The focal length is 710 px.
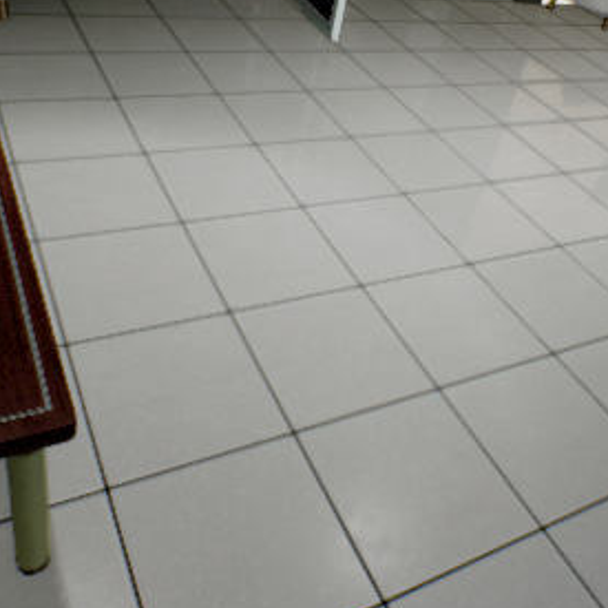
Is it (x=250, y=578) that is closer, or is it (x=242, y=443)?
(x=250, y=578)

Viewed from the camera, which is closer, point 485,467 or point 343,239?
point 485,467

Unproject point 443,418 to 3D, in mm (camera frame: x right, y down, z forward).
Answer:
(422, 329, 2151)

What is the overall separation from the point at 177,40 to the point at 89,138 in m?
1.22

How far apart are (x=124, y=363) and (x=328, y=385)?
0.60 metres

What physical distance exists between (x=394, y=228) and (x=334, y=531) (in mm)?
1372

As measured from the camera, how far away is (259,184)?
2930mm

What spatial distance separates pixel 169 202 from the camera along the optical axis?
2731mm

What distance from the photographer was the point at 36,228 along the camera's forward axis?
2488 mm

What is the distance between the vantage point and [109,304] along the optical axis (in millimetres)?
2281

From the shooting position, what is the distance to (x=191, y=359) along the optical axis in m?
2.17

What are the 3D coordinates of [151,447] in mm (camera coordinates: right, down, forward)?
(-386, 355, 1925)

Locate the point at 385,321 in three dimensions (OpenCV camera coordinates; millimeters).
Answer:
(286, 46, 2428)

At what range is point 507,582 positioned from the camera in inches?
70.9

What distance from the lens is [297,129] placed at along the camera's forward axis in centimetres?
335

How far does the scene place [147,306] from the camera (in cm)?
230

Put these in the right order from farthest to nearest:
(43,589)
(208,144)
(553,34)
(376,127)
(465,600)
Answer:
(553,34) > (376,127) > (208,144) > (465,600) > (43,589)

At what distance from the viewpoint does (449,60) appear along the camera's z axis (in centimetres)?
441

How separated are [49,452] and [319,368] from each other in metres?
0.78

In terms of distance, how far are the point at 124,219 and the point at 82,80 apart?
113 centimetres

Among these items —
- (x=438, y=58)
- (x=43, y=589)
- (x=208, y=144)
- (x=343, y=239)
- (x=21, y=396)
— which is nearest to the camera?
(x=21, y=396)

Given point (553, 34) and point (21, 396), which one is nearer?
point (21, 396)

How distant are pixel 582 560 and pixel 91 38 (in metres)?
3.33
